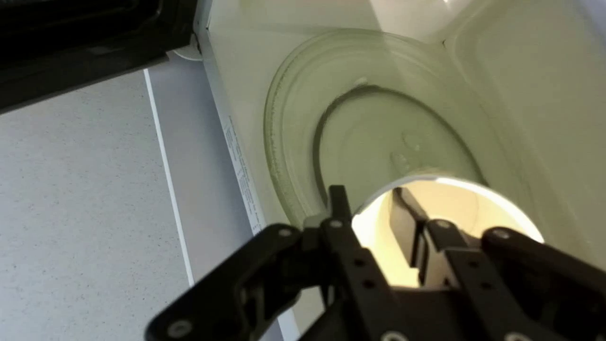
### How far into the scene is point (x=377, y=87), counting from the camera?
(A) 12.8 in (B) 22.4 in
A

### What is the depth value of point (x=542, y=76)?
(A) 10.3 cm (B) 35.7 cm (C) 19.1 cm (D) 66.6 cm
B

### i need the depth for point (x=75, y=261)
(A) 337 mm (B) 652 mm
B

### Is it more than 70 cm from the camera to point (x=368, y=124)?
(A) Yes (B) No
B

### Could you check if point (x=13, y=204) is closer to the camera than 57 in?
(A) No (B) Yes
B

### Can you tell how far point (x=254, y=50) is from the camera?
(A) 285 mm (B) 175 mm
A

